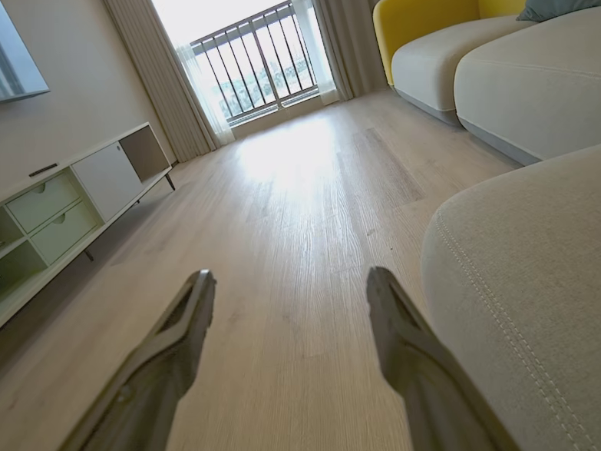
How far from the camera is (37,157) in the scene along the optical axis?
1.973 meters

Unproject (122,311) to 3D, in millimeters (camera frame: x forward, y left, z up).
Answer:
(1316, 627, -303)

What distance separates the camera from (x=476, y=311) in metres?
0.366

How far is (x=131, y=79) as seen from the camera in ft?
10.370

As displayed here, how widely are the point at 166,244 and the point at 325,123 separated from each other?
61.56 inches

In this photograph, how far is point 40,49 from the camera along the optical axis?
86.69 inches

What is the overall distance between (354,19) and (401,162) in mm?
2204

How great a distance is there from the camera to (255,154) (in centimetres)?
272.7

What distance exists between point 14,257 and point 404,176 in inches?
60.27

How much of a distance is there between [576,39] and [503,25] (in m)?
0.682

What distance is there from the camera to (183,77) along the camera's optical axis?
10.741 feet

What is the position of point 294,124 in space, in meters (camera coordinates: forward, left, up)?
(3.223, 0.055, 0.863)

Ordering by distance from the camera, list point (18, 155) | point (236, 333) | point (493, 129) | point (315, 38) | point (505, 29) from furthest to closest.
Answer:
1. point (315, 38)
2. point (18, 155)
3. point (505, 29)
4. point (493, 129)
5. point (236, 333)

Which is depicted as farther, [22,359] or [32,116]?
[32,116]

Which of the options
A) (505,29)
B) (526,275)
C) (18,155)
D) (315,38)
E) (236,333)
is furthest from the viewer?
(315,38)

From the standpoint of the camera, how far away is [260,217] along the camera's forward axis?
162.0 cm

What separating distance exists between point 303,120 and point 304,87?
0.528 m

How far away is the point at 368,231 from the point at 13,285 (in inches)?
52.61

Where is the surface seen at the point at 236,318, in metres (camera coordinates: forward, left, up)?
(1.030, 0.174, -0.252)

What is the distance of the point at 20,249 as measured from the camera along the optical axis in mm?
1401

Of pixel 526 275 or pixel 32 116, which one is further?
pixel 32 116

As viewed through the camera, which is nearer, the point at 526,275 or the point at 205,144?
the point at 526,275

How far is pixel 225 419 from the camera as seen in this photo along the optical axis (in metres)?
0.746
